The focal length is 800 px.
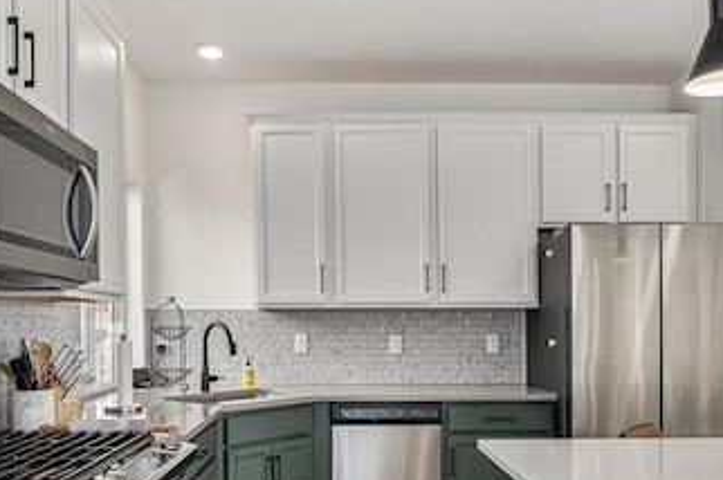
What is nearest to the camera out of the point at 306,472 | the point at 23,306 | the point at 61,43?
the point at 61,43

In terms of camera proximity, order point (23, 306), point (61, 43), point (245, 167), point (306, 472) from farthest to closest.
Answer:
point (245, 167)
point (306, 472)
point (23, 306)
point (61, 43)

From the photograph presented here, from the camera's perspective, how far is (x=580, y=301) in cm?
388

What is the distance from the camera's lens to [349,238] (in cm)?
433

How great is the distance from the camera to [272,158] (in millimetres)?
4376

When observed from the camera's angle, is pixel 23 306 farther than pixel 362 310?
No

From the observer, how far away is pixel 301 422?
3948mm

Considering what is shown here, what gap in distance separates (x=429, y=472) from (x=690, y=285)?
1587 mm

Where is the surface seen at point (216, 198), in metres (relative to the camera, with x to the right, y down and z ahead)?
(-0.84, -0.23, 4.67)

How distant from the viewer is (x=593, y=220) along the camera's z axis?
14.5 ft

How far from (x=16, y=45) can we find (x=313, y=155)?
2.36 metres

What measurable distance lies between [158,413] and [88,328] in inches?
37.7

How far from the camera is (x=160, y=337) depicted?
14.9ft

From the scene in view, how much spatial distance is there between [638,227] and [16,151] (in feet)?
9.73

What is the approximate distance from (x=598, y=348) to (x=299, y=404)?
1.49 m

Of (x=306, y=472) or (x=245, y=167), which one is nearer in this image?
(x=306, y=472)

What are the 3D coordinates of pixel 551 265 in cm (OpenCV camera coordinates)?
(98, 14, 416)

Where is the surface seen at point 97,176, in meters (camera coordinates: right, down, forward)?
(-0.89, -0.21, 2.69)

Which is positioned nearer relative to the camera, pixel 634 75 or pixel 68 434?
pixel 68 434

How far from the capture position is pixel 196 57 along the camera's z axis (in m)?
4.26

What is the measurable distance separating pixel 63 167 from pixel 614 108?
3.48 meters

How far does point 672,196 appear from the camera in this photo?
4.44 m

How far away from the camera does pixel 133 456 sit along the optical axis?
6.94 feet
